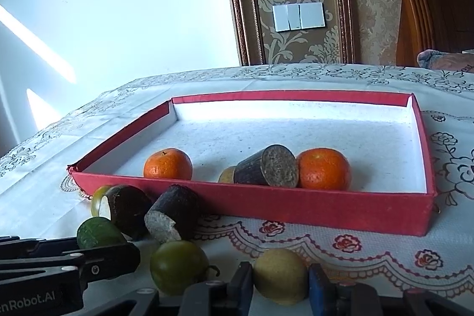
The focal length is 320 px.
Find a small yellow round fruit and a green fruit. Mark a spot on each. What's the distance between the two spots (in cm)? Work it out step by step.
Small yellow round fruit: pixel (281, 273), depth: about 13.2 cm
Green fruit: pixel (178, 265), depth: about 16.3 cm
Difference in the image plane: about 5.7 cm
Depth difference = 16.3 - 13.2 = 3.1 cm
Total distance = sqrt(difference in the image plane^2 + depth difference^2) = sqrt(5.7^2 + 3.1^2) = 6.5 cm
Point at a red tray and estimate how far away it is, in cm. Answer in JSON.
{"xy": [377, 128], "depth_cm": 32.0}
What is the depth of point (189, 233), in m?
0.21
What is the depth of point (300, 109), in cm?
36.0
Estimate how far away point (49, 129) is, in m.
0.56
